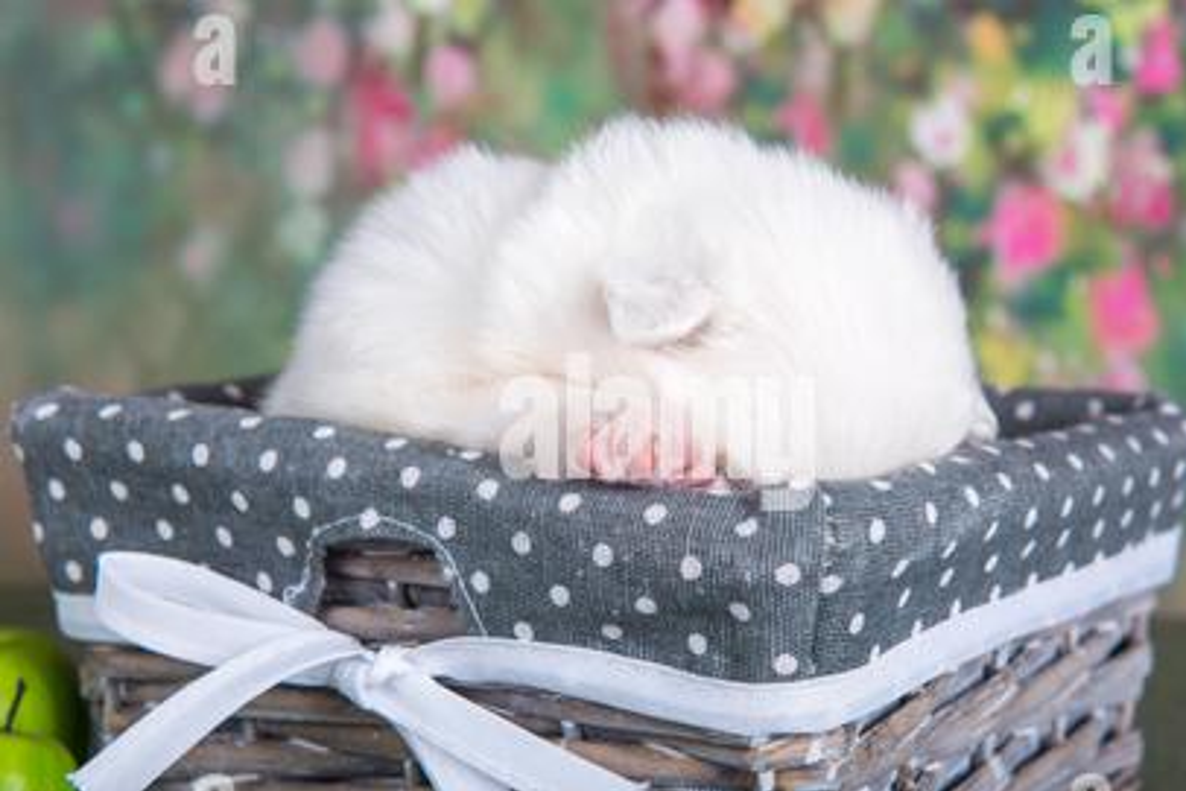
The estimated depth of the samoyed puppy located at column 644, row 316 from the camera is 0.666 meters.
